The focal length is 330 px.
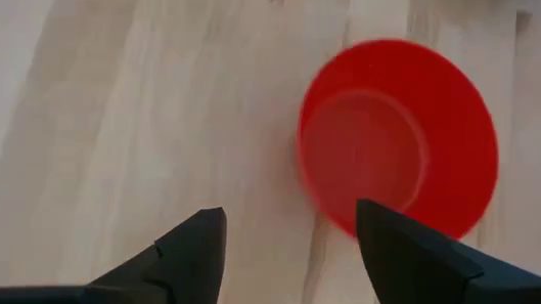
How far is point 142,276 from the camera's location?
60mm

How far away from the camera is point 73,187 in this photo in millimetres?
180

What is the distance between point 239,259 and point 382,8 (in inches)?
8.00

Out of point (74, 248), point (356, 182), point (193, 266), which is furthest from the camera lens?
point (356, 182)

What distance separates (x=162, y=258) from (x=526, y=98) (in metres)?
0.298

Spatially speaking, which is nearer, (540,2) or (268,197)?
(268,197)

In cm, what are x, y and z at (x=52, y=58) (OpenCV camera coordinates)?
(-12.9, -5.5, 19.0)

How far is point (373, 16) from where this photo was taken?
0.798 ft

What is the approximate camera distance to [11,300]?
0.034 m

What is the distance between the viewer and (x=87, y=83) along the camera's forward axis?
0.192 metres

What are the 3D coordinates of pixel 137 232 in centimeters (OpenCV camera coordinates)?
(-7.5, 4.6, 18.4)

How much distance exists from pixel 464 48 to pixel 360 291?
19.5 centimetres

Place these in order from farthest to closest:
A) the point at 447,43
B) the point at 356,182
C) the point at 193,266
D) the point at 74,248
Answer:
the point at 447,43 > the point at 356,182 > the point at 74,248 > the point at 193,266

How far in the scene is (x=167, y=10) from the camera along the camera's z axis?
21.1 centimetres

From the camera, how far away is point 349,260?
207 millimetres

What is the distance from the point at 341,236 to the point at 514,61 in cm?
20.0

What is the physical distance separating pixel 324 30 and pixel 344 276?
16.4 centimetres

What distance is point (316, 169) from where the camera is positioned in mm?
211

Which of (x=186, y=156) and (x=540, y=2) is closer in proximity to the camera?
(x=186, y=156)

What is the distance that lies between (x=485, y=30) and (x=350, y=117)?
0.462 ft

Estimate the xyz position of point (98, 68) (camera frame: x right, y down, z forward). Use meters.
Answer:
(-0.104, -0.051, 0.195)

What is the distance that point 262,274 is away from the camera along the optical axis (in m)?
0.195

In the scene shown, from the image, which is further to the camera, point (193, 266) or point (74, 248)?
point (74, 248)
